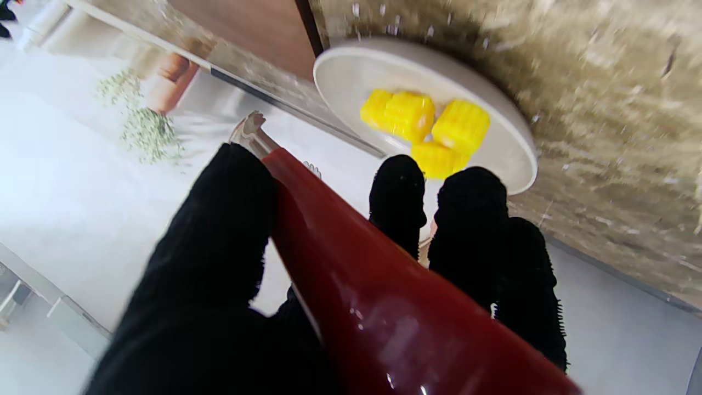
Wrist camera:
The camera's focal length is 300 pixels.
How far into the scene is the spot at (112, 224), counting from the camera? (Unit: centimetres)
I'd say 70 centimetres.
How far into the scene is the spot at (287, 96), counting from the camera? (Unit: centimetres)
I'd say 55 centimetres.
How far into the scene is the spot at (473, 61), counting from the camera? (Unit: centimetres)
I'd say 22 centimetres.
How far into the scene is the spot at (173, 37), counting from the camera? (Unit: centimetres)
I'd say 57 centimetres.
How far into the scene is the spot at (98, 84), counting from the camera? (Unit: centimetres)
I'd say 76 centimetres.
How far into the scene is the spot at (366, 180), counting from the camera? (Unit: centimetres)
I'd say 66 centimetres.
